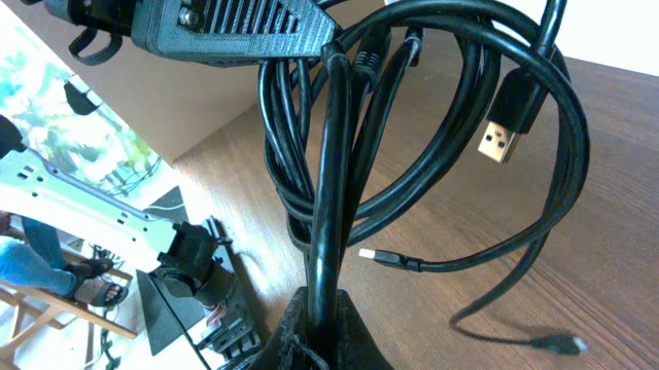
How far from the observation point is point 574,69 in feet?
2.01

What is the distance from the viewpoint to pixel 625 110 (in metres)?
0.52

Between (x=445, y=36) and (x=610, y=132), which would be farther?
(x=445, y=36)

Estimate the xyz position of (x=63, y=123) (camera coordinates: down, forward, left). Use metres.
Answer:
(-0.390, 2.121, 1.688)

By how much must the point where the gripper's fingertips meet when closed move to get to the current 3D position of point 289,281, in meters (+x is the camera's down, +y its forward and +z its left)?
(0.123, 0.450, 0.060)

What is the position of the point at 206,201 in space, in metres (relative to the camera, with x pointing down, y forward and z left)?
(0.040, 0.772, 0.278)

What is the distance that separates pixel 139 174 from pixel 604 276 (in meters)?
2.71

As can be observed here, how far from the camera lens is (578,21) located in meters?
0.58

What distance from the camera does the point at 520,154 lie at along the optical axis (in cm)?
53.7

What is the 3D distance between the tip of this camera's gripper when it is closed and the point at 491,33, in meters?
0.10

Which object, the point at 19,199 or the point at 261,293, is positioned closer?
the point at 19,199

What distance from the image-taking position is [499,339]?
0.38 meters

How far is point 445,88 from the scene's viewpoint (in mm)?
716

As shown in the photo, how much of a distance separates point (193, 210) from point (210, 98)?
334 mm

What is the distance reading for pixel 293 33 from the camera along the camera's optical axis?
14.6 cm

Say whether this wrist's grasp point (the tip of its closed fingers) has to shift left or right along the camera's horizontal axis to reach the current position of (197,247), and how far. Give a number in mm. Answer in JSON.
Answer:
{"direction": "left", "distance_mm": 180}

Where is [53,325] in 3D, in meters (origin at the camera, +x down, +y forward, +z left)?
(0.819, 1.921, 1.588)

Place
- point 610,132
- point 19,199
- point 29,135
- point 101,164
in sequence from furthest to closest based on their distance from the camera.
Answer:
point 101,164 > point 29,135 > point 610,132 > point 19,199

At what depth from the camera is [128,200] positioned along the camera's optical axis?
240.8 cm

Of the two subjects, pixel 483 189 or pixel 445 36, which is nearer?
pixel 483 189

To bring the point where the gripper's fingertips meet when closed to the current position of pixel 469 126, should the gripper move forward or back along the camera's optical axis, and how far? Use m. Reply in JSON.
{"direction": "forward", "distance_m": 0.031}

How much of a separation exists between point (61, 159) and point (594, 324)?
2.81 meters

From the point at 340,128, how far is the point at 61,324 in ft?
8.23

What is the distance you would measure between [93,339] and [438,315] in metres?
2.00

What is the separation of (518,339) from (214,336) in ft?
1.32

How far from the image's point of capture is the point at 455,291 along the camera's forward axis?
43.7 cm

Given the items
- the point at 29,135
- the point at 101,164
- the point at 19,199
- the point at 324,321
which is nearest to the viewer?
the point at 324,321
